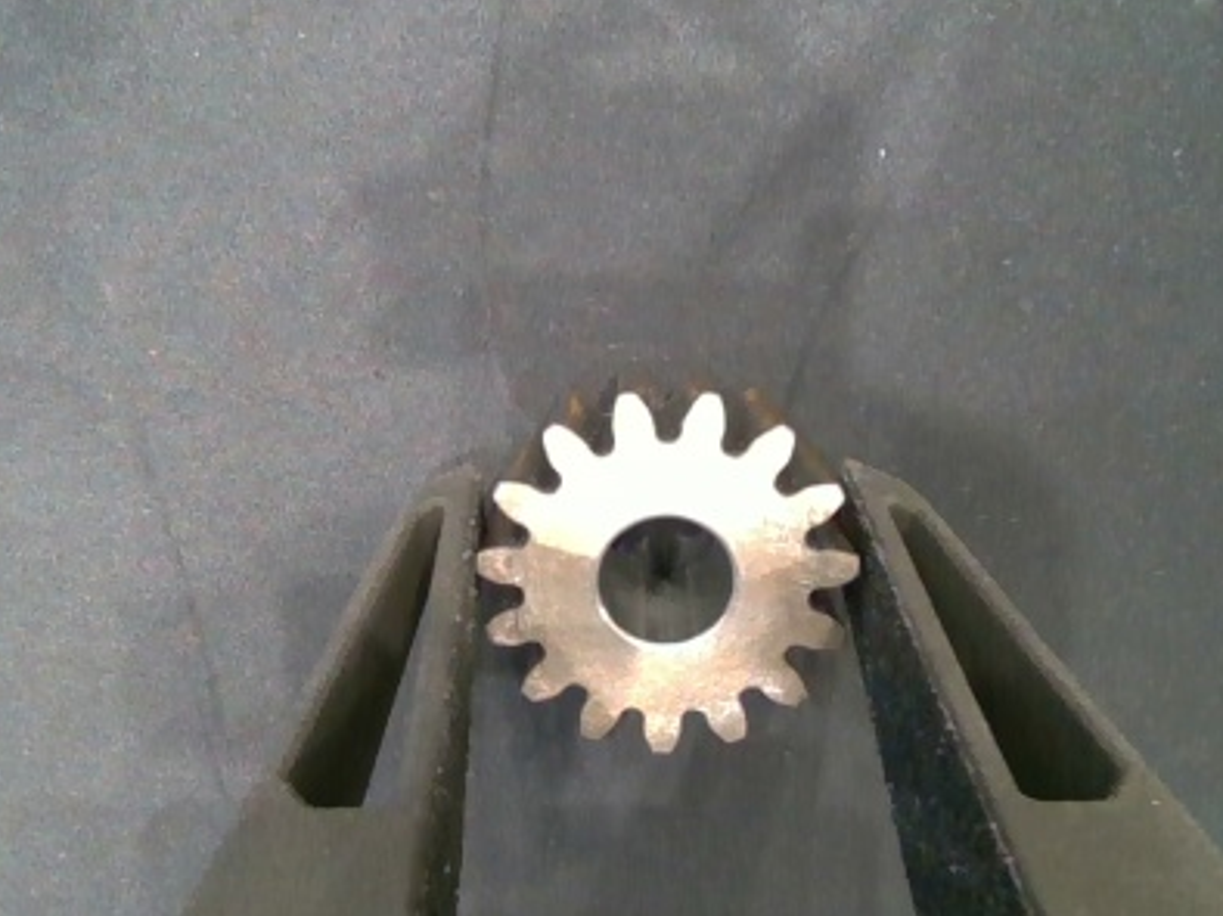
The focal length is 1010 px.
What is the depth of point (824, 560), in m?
0.112
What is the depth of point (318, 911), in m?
0.068
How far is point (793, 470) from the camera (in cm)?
12.1
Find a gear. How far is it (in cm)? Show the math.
Location: (678, 479)
Endpoints: (631, 709), (710, 396)
Apparent size = √((710 - 631)² + (709 - 396)²) = 323 px
Actual size ≈ 3.7 cm
Distance = focal length × actual size / apparent size = 1010 × 3.7 / 323 = 11.6 cm
